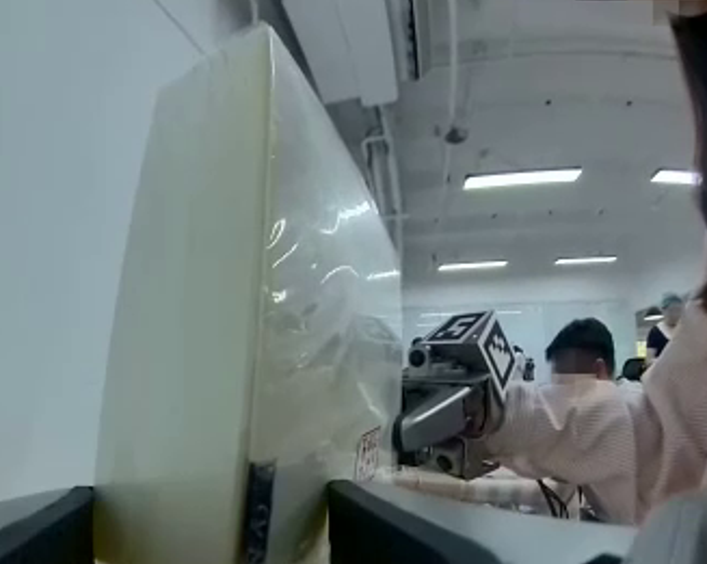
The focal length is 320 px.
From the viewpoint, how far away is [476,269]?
7.06 meters

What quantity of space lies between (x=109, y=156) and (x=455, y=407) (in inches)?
28.87

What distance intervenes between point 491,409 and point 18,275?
641 millimetres

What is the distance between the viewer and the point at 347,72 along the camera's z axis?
2057mm

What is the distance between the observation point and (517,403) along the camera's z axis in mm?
326

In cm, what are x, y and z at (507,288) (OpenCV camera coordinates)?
(314.2, 8.3, 702.9)

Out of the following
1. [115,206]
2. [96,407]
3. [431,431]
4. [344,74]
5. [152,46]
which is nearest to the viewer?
[431,431]

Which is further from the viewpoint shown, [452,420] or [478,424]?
[478,424]

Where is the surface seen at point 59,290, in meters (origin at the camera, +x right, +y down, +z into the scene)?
(-0.479, 0.000, 0.395)

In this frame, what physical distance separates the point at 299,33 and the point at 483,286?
20.662ft

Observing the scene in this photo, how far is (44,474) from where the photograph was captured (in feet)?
1.00

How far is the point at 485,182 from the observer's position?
374.8 cm

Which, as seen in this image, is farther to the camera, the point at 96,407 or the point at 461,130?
the point at 461,130

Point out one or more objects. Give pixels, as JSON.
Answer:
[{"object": "folder", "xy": [221, 381]}]

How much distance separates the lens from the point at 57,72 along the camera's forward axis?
0.40m

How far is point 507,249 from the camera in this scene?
648.5 centimetres

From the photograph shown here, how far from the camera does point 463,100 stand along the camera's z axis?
3.58 meters

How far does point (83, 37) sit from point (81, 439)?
856 millimetres
